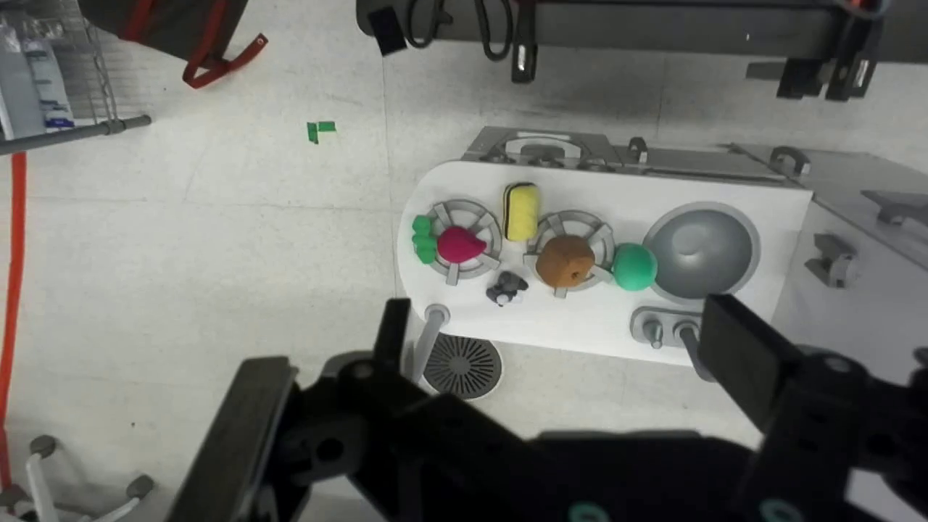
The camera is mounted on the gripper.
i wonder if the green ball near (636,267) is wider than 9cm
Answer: No.
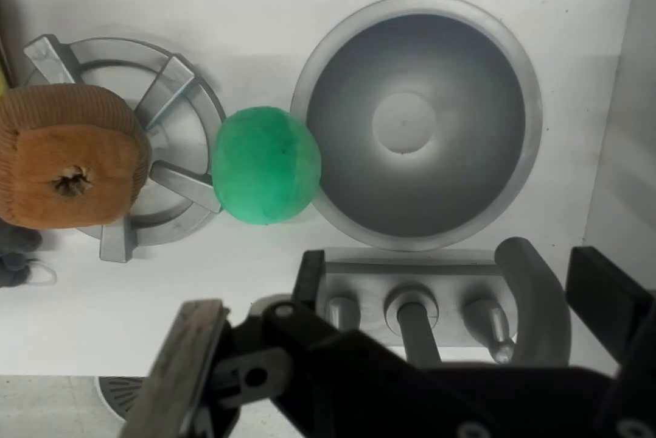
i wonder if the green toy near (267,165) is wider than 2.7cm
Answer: Yes.
